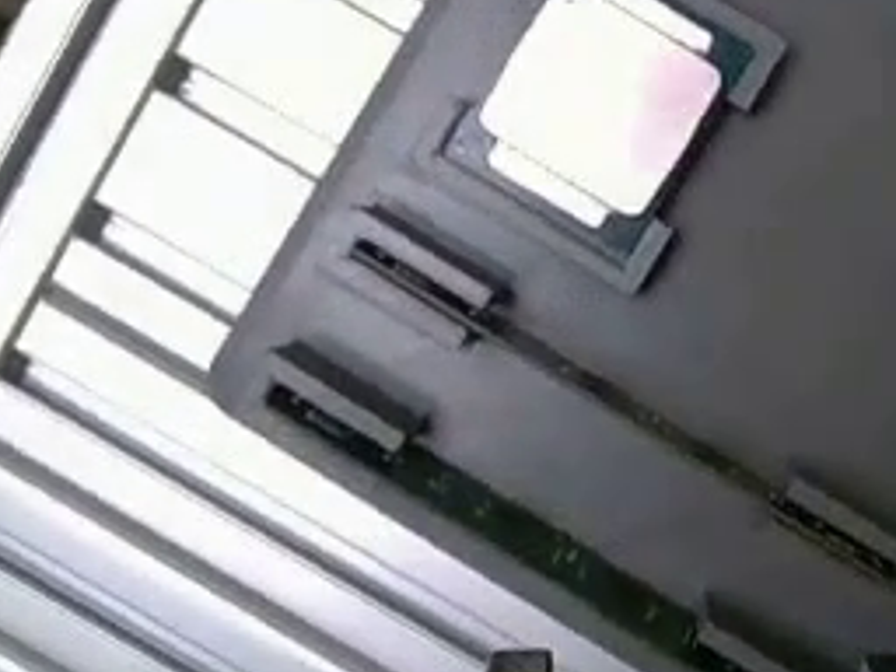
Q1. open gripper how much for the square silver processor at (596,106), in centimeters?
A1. around 4.2 cm

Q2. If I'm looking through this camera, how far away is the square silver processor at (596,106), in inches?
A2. around 11.7 in

